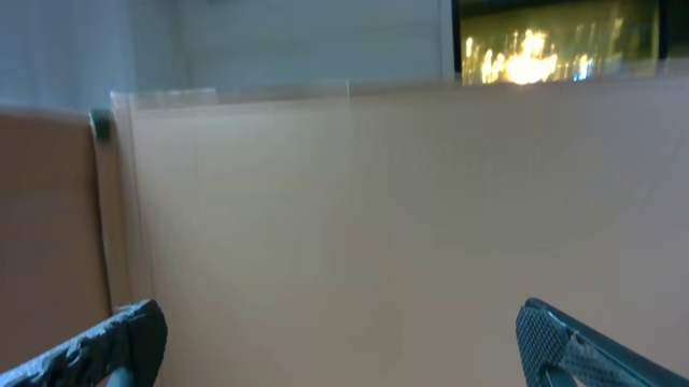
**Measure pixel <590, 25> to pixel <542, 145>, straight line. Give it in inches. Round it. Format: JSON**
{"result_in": 84}

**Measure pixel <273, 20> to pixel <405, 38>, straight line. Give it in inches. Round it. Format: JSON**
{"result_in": 35}

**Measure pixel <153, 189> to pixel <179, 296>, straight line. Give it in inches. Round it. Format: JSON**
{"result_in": 10}

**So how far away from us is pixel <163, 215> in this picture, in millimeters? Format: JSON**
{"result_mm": 773}

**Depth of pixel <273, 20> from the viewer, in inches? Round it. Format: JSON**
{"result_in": 93}

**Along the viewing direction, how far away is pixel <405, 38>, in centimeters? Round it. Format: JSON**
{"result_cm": 221}

